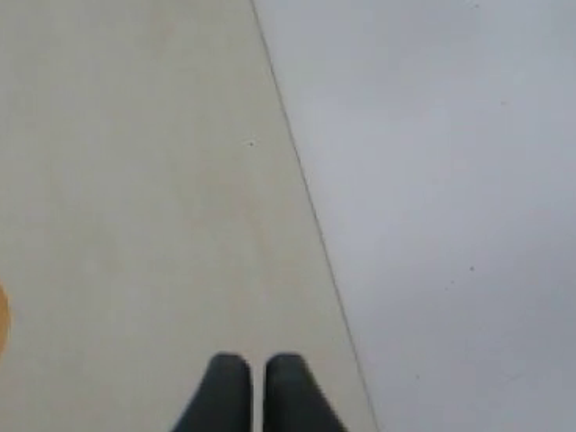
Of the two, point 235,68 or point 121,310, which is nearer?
point 121,310

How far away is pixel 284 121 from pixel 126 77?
0.410ft

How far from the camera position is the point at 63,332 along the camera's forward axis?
1.321 ft

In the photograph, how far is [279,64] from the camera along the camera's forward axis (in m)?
0.565

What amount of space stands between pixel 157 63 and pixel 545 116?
0.254 metres

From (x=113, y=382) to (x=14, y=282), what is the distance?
0.073 metres

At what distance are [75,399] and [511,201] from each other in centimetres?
24.8

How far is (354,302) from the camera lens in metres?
0.516

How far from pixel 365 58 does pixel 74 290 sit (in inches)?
9.10

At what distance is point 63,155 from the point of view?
1.448ft

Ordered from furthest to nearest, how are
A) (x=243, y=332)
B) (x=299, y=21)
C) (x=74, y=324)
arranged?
(x=299, y=21) → (x=243, y=332) → (x=74, y=324)

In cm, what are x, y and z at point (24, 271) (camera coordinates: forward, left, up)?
(40.2, 13.8, -2.9)

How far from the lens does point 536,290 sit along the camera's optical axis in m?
0.403

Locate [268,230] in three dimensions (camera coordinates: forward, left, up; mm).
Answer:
(515, 13, -10)

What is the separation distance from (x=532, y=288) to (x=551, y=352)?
0.033 meters

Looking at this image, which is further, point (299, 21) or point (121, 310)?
point (299, 21)

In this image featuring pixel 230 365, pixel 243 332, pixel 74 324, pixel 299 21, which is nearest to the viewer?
pixel 230 365

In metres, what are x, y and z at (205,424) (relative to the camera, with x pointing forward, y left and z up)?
(0.093, 0.010, -0.025)

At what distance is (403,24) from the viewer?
1.535ft

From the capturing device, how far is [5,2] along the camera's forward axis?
461mm

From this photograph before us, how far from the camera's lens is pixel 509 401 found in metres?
0.422

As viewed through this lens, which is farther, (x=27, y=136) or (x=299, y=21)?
(x=299, y=21)

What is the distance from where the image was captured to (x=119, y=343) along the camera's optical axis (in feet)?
1.374
